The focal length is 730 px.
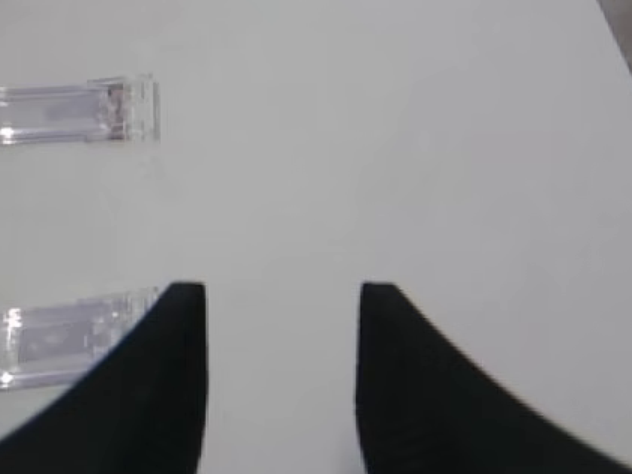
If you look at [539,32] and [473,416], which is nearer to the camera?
[473,416]

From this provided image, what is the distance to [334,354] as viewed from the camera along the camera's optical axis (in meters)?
0.333

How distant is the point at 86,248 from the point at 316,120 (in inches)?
5.38

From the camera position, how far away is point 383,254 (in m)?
0.359

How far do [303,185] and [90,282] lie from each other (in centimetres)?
11.4

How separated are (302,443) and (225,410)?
0.114ft

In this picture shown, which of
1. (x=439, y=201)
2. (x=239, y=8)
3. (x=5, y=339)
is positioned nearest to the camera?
(x=5, y=339)

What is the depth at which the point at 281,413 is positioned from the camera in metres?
0.319

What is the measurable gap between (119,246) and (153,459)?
280 mm

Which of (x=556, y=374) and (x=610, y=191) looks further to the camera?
(x=610, y=191)

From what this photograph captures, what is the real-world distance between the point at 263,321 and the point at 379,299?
0.747 ft

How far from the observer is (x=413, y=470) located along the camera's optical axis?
0.086 m

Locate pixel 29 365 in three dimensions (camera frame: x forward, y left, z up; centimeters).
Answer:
(31.7, 12.4, -5.5)

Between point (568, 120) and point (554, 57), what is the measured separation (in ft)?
0.145

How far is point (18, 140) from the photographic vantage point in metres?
0.368

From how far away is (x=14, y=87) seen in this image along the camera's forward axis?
1.256 feet

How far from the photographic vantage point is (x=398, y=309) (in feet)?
0.359

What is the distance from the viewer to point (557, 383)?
1.107 ft

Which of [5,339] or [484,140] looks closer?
[5,339]

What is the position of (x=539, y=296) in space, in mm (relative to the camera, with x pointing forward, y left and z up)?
(357, -106, -28)

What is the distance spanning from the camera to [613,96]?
0.417 meters

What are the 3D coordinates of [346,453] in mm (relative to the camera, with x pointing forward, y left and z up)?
(314, -12, -89)

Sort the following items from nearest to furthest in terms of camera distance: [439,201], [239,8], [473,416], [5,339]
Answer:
[473,416] < [5,339] < [439,201] < [239,8]
